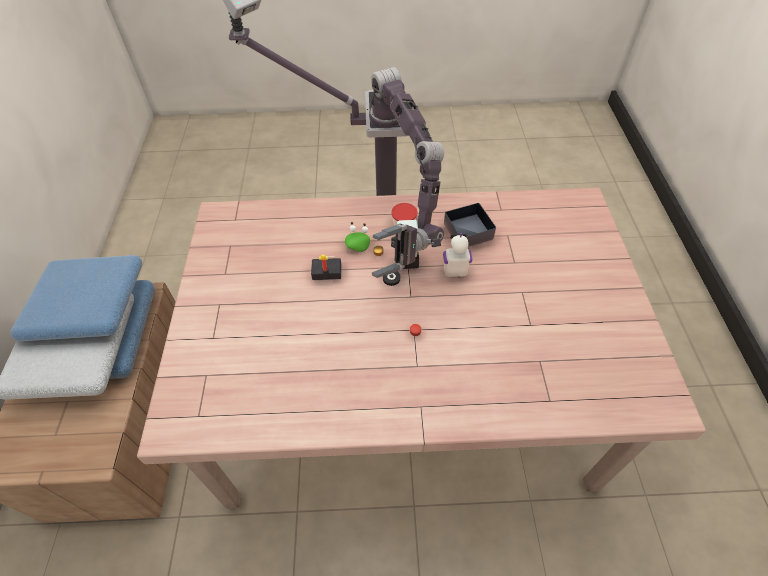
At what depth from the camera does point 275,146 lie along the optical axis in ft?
11.040

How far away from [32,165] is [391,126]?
163.1 centimetres

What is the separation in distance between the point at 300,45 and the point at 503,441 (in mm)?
2791

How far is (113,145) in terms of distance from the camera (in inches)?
118.39

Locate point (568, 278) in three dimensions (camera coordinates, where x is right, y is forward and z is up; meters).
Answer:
(0.624, 1.755, 0.032)

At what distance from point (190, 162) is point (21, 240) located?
127.5 cm

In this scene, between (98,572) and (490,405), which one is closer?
(490,405)

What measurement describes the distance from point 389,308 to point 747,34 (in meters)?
2.117

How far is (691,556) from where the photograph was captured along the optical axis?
1.882 metres

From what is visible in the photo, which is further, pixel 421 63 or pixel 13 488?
pixel 421 63

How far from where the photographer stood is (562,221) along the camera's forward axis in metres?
1.919

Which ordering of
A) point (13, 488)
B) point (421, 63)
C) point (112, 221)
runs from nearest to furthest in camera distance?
point (13, 488) → point (112, 221) → point (421, 63)

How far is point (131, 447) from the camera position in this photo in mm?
1772

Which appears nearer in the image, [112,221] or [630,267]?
[630,267]

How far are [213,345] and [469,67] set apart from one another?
104.56 inches

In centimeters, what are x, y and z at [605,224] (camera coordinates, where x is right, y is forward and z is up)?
(81.4, 190.7, 23.3)

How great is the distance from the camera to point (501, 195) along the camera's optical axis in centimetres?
200.9

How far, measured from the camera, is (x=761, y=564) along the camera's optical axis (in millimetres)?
1864

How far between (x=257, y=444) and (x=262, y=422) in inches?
2.49

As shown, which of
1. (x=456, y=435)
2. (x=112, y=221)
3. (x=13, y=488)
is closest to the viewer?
(x=456, y=435)

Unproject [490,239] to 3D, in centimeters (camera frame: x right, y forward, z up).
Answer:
(38.1, 185.8, 17.4)

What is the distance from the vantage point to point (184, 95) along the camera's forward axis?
347.8 cm

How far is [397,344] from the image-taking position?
1.604 meters
